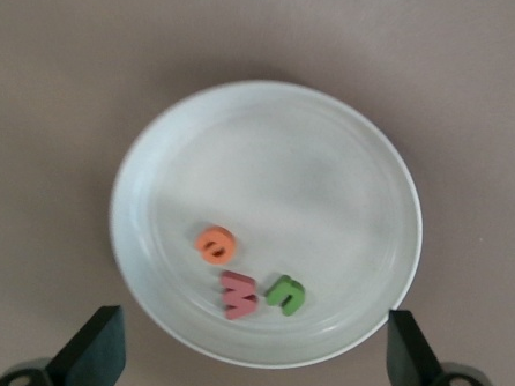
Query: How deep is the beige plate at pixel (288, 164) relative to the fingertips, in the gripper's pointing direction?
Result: 13.5 centimeters
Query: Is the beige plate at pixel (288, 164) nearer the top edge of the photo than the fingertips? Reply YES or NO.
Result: YES
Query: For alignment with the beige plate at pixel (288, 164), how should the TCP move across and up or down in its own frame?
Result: right: 1.1 centimeters; up: 3.8 centimeters
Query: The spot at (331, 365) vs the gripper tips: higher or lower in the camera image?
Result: lower
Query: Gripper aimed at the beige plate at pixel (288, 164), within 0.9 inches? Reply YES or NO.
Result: NO
